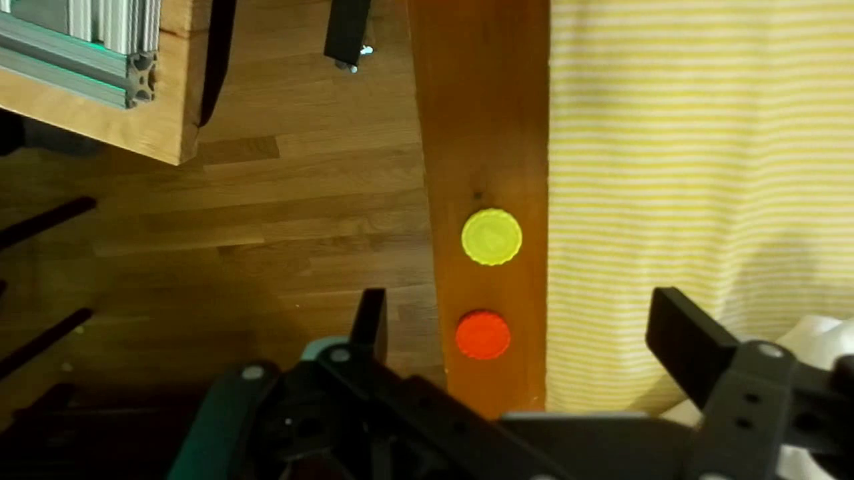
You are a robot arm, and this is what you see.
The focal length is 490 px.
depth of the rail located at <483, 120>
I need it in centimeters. Estimated at 24.0cm.
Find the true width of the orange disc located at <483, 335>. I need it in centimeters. Close to 3.3cm.
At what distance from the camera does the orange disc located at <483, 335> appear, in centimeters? Estimated at 29.2cm.
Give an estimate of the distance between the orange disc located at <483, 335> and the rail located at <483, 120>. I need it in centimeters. Roughly 12.7cm in a straight line.
